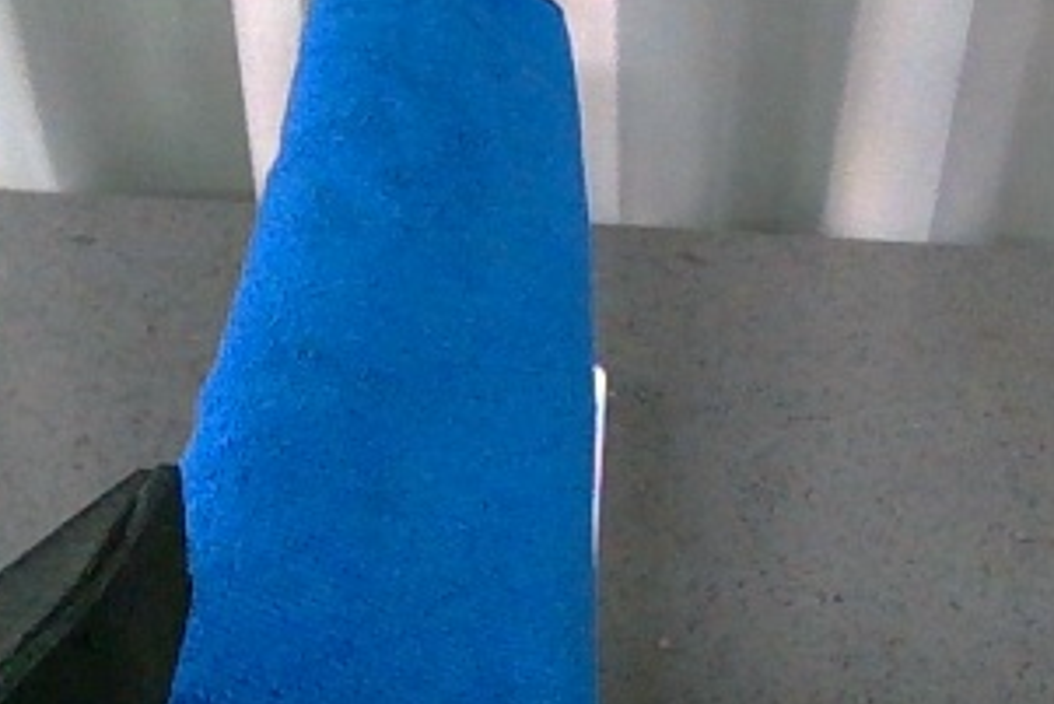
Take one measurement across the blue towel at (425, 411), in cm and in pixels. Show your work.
Physical size ≈ 9.6 cm
Edge pixels: (204, 391), (591, 427)
Size in the image = √((591 - 204)² + (427 - 391)²) = 389 px
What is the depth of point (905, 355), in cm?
60.3
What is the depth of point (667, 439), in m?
0.547
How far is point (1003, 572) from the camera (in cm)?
49.2
